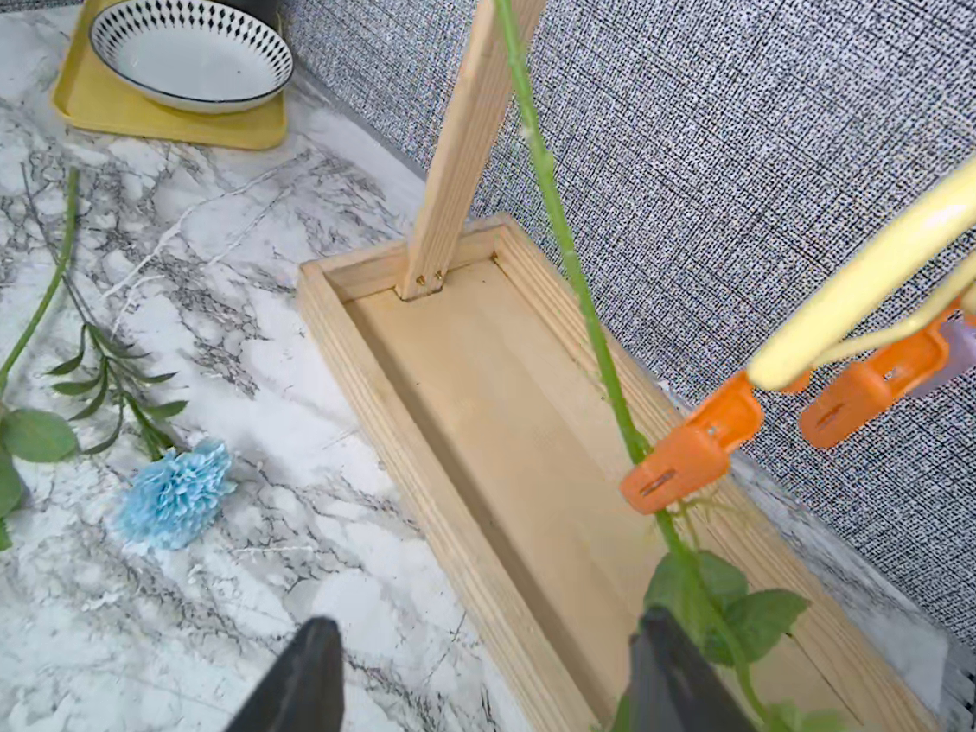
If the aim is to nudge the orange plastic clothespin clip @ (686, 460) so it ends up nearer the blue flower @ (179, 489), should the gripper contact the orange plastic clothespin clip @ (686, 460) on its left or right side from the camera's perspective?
right
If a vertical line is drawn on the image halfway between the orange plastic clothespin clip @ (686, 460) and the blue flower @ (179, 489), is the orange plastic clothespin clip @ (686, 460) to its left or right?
right
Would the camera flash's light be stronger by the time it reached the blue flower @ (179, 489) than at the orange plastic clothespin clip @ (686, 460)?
no
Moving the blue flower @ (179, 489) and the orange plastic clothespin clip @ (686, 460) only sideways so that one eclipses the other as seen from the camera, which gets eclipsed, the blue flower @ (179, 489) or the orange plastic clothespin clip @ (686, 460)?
the blue flower
